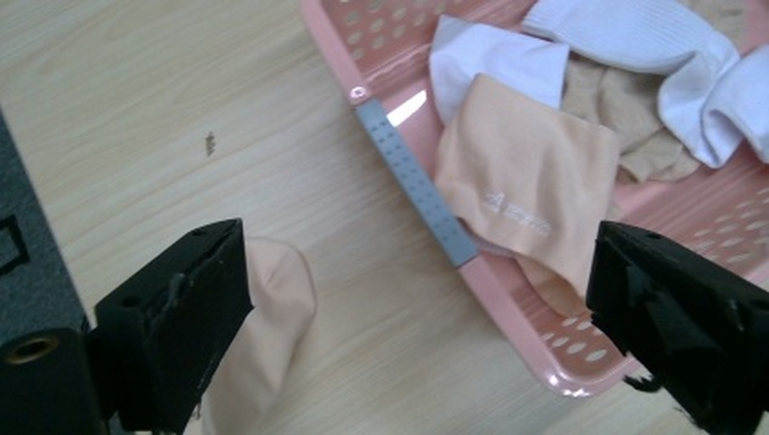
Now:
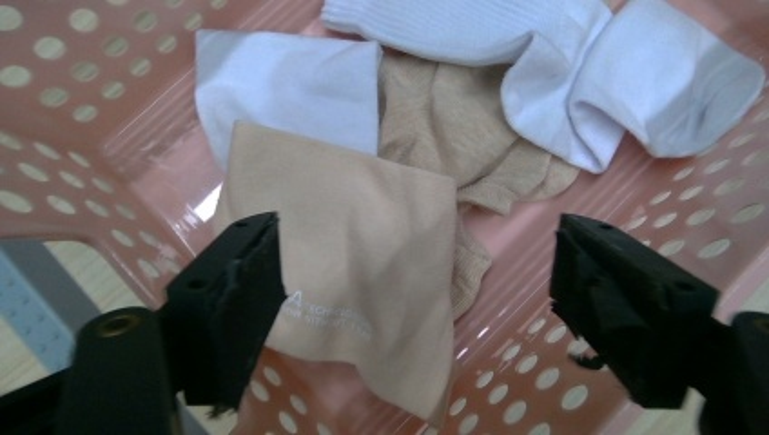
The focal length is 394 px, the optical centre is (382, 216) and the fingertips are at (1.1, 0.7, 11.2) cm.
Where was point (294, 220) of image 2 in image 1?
[507, 145]
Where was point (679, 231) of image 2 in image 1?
out of view
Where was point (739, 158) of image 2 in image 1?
out of view
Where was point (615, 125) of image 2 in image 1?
[737, 133]
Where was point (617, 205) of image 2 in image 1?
[725, 197]
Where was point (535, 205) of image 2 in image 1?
[660, 184]
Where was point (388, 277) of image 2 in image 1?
[569, 194]
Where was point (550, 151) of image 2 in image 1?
[683, 142]
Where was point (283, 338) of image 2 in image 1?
[483, 224]
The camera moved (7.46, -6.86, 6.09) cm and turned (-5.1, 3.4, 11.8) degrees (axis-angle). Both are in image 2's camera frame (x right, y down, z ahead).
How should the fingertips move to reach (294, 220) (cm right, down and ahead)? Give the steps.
Match in image 1: (507, 145)
Lens distortion: small
Without the rotation = (507, 145) rotated by (5.1, -3.4, -11.8) degrees = (464, 88)
Shift in x = 464 - 294 = 170 px
Pixels from centre = 464 - 382 = 82 px
Depth = (focal length * move right - pixels from centre * move ahead) / shift = (394 * 7.46 - 82 * 6.09) / 170 = (2939.24 - 499.38) / 170 = 2439.86 / 170 = 14.4 cm
Right of the camera = (x - centre x) * depth / focal length = (294 - 382) * 14.4 / 394 = -3.2 cm
Down from the camera = (y - centre y) * depth / focal length = (220 - 216) * 14.4 / 394 = 0.1 cm
Offset = (right, down, depth) - fingertips = (-3.2, 0.1, 14.4) - (1.1, 0.7, 11.2) = (-4.3, -0.6, 3.2) cm
Is that point where the fingertips would close? no
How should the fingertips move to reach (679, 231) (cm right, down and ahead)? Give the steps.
Match in image 1: out of view, so can't triangulate
Depth: about 13.5 cm
Right of the camera = (x - centre x) * depth / focal length = (679 - 382) * 13.5 / 394 = 10.2 cm
Down from the camera = (y - centre y) * depth / focal length = (231 - 216) * 13.5 / 394 = 0.5 cm
Offset = (right, down, depth) - fingertips = (10.2, 0.5, 13.5) - (1.1, 0.7, 11.2) = (9.1, -0.2, 2.3) cm
Is that point where the fingertips would close? no
